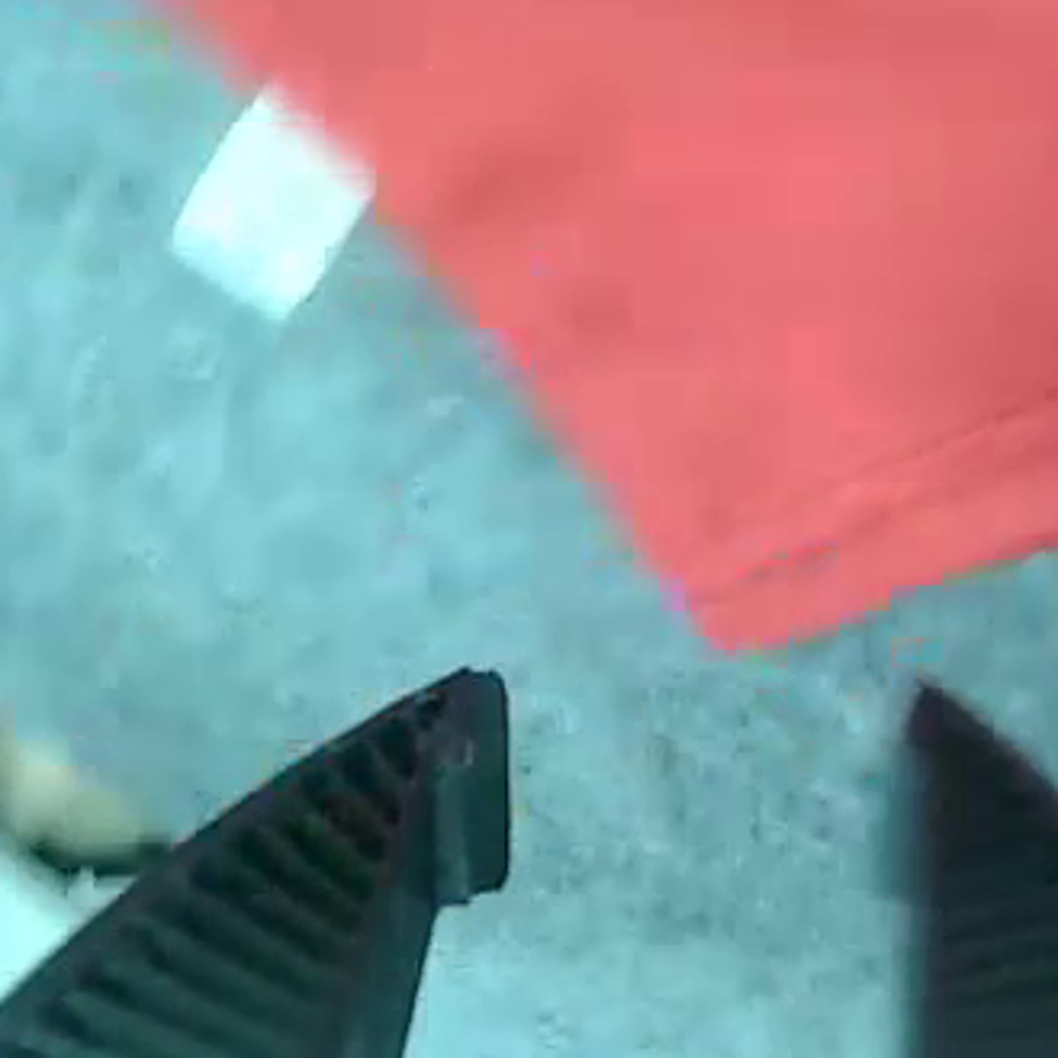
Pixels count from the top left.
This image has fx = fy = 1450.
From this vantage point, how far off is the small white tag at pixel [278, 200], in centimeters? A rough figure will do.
Estimated at 17 cm.

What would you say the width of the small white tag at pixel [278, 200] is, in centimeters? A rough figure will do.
Just about 2 cm.

